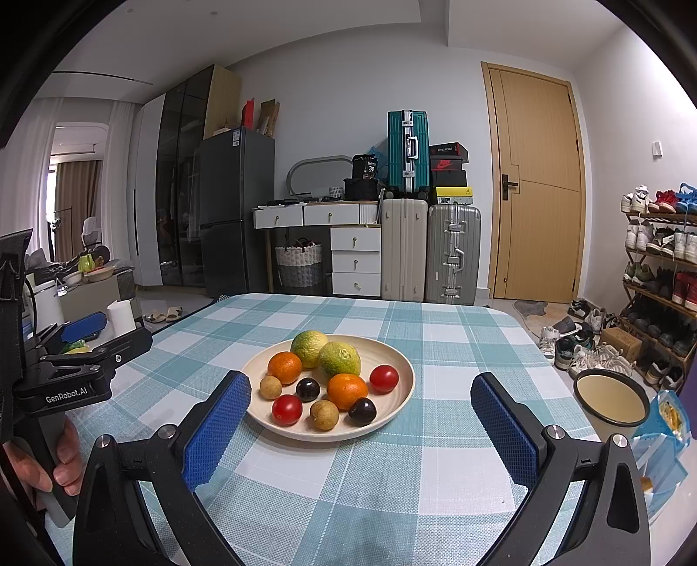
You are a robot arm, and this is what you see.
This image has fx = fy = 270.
Measured from the camera, is the surface at [309, 132] farther than the cream plate? (Use "N/A" if it's out of view.) Yes
i need the depth for the surface at [380, 500]
Answer in mm. Answer in a sentence. As far as I can tell, the surface at [380, 500] is 184 millimetres from the camera.
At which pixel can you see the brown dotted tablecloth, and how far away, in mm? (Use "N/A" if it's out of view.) N/A
Guess how far the teal checked tablecloth at [436, 453] is from the lens. Answer in mm. Answer in a sentence. (Use "N/A" if it's out of view.) The teal checked tablecloth at [436, 453] lies at roughly 236 millimetres from the camera.
